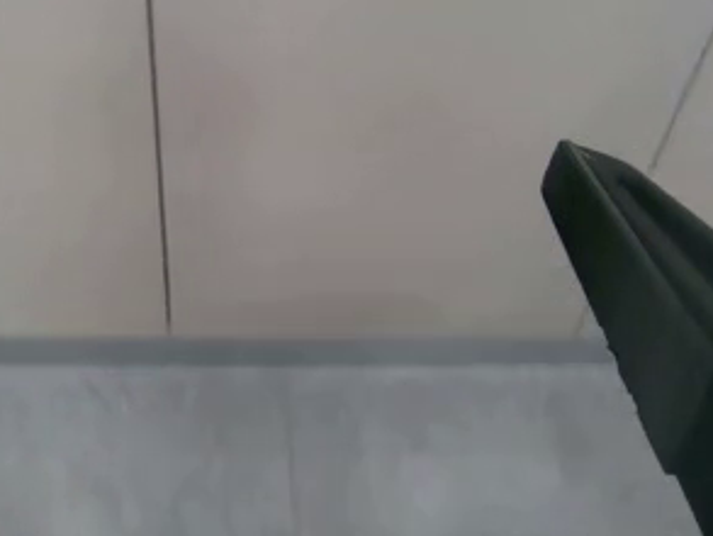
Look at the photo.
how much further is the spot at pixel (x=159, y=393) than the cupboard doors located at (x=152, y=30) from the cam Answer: 354 mm
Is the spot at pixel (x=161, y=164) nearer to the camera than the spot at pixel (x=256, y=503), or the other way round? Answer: the spot at pixel (x=161, y=164)
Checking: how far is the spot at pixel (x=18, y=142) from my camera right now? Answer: 596 mm
